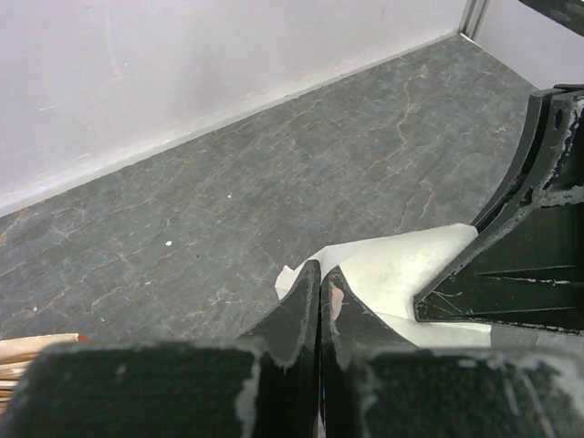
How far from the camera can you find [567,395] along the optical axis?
2.9 centimetres

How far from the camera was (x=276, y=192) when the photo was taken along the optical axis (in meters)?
0.539

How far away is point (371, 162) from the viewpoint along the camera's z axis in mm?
560

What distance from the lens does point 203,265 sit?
48.6 centimetres

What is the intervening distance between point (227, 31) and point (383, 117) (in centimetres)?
25.7

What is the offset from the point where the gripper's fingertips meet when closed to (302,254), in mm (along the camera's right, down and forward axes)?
(3, 24, 339)

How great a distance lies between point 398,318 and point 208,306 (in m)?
0.321

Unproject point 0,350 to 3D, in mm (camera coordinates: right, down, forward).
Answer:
(-218, 99, 314)

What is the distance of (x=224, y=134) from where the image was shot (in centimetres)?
60.2

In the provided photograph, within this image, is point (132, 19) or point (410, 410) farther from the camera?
point (132, 19)

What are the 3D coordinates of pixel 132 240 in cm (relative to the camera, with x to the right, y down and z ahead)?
(-19.7, 2.7, 50.9)

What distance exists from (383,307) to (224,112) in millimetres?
510

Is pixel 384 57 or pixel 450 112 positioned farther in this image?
pixel 384 57

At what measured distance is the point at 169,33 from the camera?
502 millimetres

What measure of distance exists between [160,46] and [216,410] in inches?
21.79

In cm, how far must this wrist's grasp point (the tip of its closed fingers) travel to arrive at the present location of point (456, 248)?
7.0

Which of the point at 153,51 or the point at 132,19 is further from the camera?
the point at 153,51

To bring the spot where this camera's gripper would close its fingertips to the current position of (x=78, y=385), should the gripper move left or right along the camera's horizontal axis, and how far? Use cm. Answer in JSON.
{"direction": "left", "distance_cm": 2.8}

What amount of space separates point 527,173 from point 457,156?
422 mm

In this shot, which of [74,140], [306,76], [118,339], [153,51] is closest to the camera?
[118,339]

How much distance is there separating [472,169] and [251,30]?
1.204 ft

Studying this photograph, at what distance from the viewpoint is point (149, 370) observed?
33mm

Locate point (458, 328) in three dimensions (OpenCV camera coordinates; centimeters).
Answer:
(7.8, 5.2, 17.8)

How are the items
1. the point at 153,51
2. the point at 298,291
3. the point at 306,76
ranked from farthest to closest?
the point at 306,76
the point at 153,51
the point at 298,291

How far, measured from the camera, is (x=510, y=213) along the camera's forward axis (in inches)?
6.23

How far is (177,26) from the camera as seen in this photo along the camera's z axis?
0.499 metres

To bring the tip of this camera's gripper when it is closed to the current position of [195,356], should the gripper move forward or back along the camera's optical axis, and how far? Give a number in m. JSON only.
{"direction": "back", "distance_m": 0.115}
